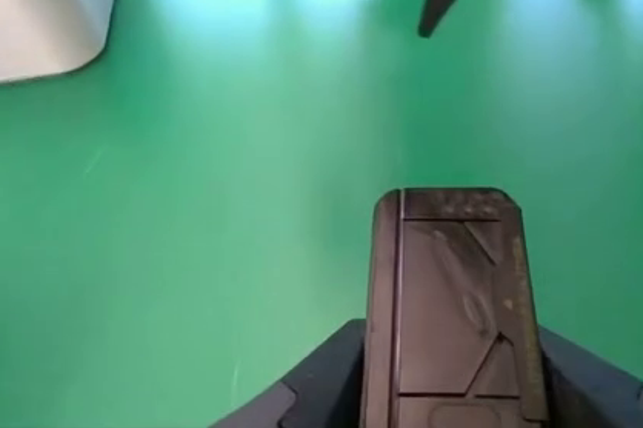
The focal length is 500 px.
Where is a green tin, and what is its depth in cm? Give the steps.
Pixel: (456, 414)
Endpoints: (365, 358), (540, 358)
Apparent span = 540 - 365 = 175 px
True span ~ 2.9 cm
Distance from the camera = focal length * true span / apparent span = 500 * 2.9 / 175 = 8.3 cm
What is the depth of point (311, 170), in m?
0.24
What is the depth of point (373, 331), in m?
0.09
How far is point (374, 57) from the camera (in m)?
0.28
